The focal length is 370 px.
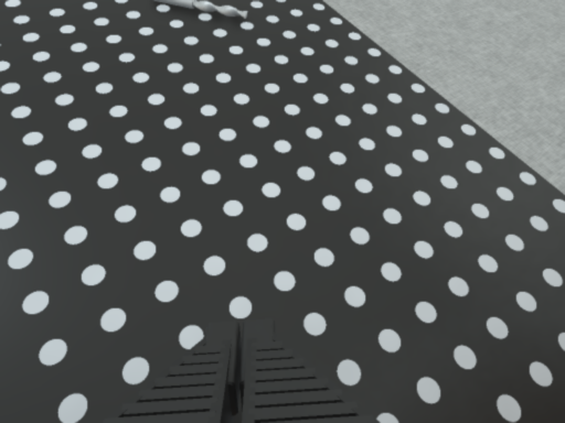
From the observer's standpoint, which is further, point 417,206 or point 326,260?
point 417,206

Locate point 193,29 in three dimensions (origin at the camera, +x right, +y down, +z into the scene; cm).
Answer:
(-7.7, -15.9, 31.9)

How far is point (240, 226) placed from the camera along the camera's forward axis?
0.215 m

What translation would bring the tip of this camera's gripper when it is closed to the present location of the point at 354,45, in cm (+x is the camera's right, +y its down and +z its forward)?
(7.8, -18.9, 21.7)

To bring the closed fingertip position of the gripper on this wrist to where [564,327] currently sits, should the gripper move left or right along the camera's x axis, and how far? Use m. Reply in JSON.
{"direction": "right", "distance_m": 0.167}

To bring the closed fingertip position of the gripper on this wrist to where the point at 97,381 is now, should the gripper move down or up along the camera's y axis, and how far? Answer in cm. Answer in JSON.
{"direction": "down", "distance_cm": 3.7}

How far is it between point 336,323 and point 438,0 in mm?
2191

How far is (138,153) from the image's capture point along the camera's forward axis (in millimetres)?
237

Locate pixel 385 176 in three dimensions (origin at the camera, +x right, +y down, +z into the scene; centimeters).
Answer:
(7.0, -2.3, 24.8)

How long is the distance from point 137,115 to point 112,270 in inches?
4.62

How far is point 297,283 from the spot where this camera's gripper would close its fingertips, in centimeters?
8.6

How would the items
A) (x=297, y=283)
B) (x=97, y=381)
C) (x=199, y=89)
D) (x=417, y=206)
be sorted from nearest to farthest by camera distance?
1. (x=97, y=381)
2. (x=297, y=283)
3. (x=417, y=206)
4. (x=199, y=89)

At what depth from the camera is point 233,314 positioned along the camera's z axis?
18.6 centimetres

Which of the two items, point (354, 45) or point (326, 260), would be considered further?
point (354, 45)

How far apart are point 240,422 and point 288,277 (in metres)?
0.073

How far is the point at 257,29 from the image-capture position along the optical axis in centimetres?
33.0

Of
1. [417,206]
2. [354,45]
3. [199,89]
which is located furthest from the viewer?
[354,45]

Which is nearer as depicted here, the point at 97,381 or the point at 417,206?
the point at 97,381

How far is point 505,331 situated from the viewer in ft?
0.644

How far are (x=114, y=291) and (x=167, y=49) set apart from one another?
0.682ft

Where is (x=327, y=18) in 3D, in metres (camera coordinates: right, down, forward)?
(0.043, -0.186, 0.352)

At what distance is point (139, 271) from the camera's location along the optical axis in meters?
0.193

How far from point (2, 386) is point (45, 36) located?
26.2cm

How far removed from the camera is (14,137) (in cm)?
23.3

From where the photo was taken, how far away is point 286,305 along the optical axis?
19.1 centimetres

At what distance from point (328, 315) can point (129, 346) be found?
0.321 feet

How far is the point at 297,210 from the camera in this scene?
225 millimetres
